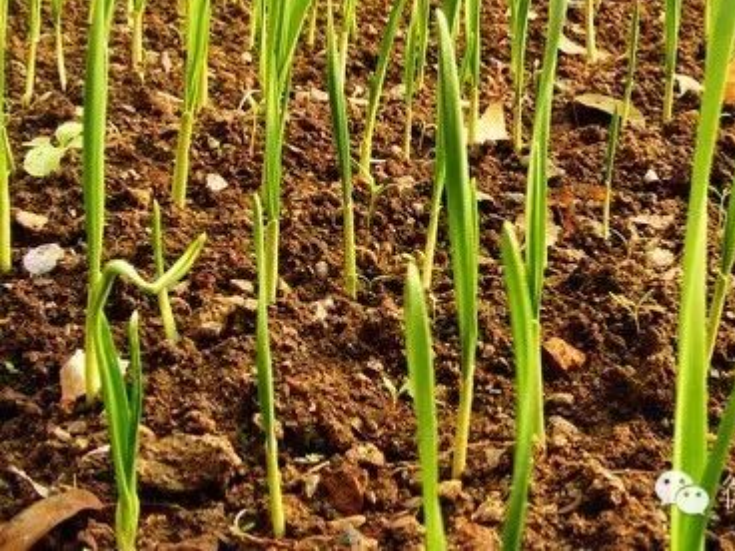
Q: What's the distance to the small stone at <188, 464> from the camera position (inches)? A rough figure will do. Number only.
A: 27
Q: What's the overall length of the small stone at <188, 464> (inches)? A rough figure will do. Number only.
A: 1
